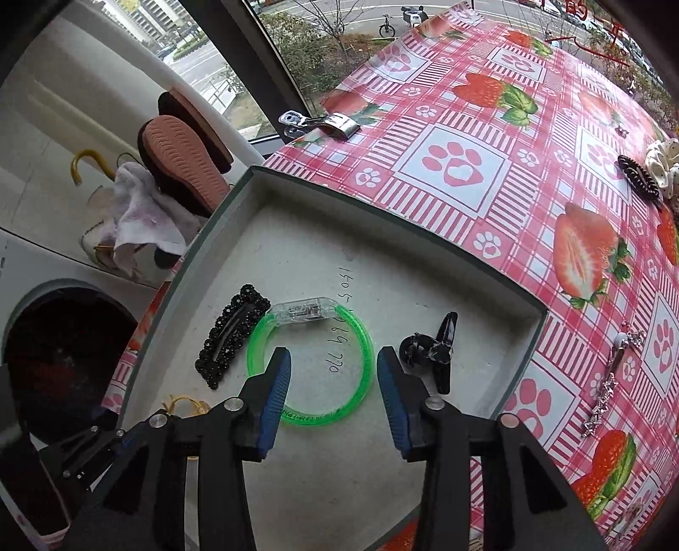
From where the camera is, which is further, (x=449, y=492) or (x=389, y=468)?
(x=389, y=468)

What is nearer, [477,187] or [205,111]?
[477,187]

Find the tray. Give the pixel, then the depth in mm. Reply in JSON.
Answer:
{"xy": [382, 221], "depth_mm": 140}

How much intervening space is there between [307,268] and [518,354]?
139 mm

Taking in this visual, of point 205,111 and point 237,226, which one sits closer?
point 237,226

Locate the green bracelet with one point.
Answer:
(312, 365)

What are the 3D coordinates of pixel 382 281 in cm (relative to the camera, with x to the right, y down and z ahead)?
(3.0, -0.5, 15.5)

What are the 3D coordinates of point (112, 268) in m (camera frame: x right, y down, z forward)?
(-0.518, -0.050, 0.452)

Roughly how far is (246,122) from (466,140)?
223.7 centimetres

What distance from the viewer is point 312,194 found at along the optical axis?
16.1 cm

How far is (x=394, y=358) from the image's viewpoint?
0.108m

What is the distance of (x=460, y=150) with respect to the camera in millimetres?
165

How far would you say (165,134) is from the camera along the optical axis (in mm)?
291

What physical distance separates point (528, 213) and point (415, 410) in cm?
15.8

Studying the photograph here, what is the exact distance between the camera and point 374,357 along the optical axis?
0.474 feet

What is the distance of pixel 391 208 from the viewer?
6.74 inches

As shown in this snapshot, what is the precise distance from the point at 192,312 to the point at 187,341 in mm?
25

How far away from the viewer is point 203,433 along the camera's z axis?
6.2 cm

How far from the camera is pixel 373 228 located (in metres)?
0.149
